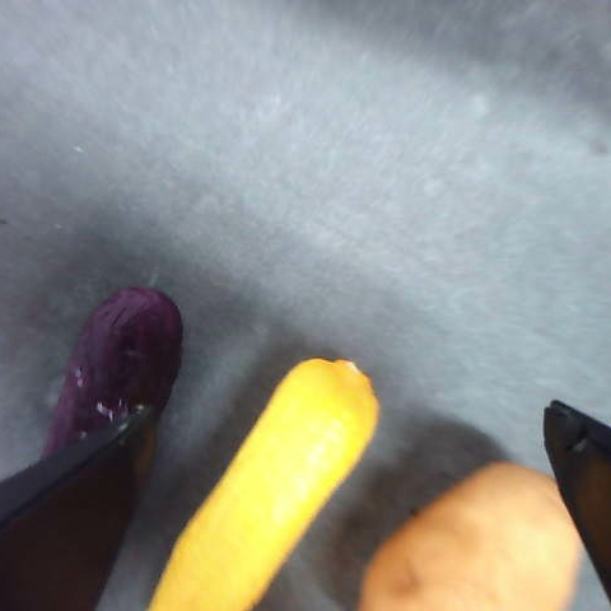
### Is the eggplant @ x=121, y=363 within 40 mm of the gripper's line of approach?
no

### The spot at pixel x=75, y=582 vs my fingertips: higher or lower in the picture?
lower

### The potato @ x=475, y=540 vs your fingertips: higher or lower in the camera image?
lower

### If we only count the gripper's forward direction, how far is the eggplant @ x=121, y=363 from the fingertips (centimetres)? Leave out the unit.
10.1

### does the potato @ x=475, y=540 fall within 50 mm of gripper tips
no

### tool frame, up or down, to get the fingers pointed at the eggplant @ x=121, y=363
down

